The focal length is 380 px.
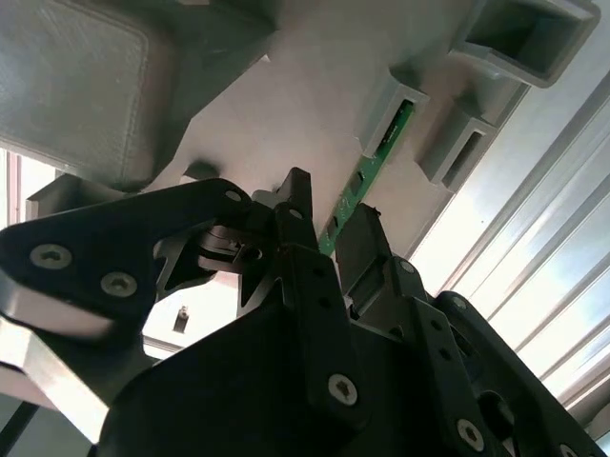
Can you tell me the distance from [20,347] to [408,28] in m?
0.18

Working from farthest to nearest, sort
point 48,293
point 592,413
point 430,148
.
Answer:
1. point 592,413
2. point 430,148
3. point 48,293

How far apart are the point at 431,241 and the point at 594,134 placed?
101mm

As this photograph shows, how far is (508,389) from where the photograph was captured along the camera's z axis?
96mm

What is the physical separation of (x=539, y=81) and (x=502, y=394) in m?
0.12

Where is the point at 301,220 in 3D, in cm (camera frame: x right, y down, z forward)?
(-0.1, -0.2, 11.8)

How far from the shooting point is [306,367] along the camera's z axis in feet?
0.22

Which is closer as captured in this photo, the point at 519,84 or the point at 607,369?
the point at 519,84

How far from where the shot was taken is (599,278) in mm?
243

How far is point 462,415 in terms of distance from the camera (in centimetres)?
7.1

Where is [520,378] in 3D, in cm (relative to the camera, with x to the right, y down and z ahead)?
(5.6, 4.0, 9.7)

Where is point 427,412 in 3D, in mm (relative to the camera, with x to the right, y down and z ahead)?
(24, 36, 72)

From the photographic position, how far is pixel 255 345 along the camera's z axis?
0.07m

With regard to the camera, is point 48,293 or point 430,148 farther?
point 430,148

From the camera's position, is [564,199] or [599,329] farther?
[599,329]

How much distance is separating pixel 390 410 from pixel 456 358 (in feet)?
0.08

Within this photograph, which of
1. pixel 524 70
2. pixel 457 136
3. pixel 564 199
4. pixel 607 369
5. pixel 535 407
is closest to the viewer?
pixel 535 407

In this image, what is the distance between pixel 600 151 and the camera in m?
0.20

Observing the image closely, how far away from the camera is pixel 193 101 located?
0.222 ft

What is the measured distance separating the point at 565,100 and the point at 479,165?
1.94 inches

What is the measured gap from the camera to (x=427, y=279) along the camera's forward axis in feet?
0.82

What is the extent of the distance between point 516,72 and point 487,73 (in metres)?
0.04

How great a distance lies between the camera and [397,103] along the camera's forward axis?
16.3 centimetres
